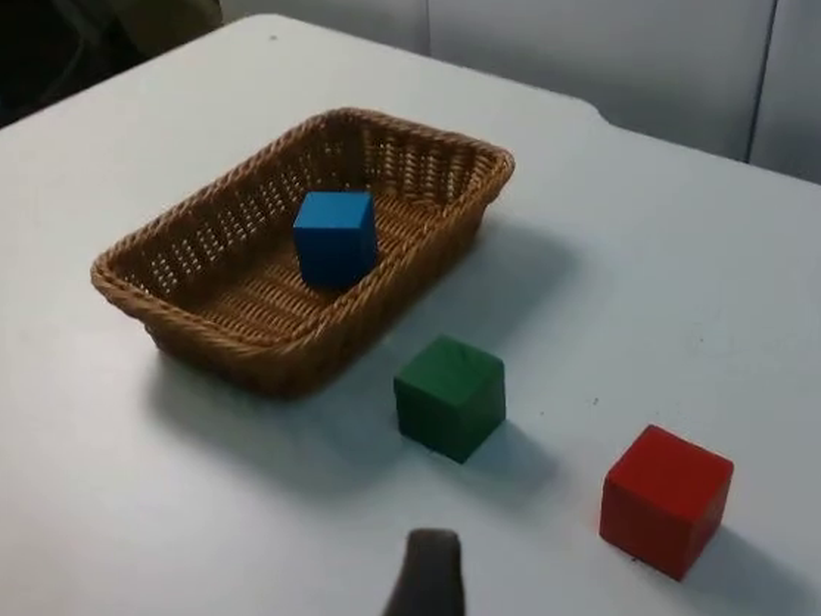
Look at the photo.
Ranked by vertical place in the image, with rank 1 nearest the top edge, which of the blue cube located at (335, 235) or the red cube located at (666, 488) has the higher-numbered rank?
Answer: The red cube
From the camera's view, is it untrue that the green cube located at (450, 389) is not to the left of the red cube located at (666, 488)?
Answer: Yes
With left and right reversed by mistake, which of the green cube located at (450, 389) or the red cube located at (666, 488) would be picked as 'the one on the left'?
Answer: The red cube
